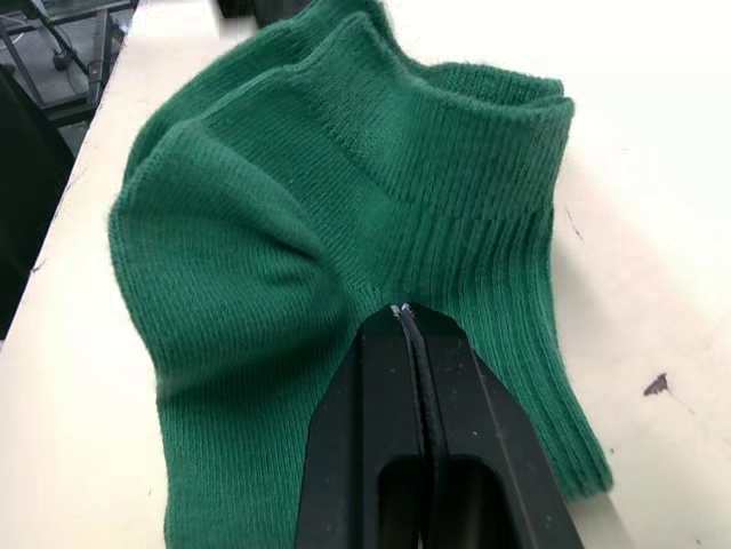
what is distance of pixel 319,368 to the camera
A rough figure will do.

94 millimetres.

Distance of pixel 234,90 from the lens? A rough figure will do.

95 millimetres.

What depth would a depth sensor at the camera report for pixel 382,429? A rough figure will do.

60 millimetres.

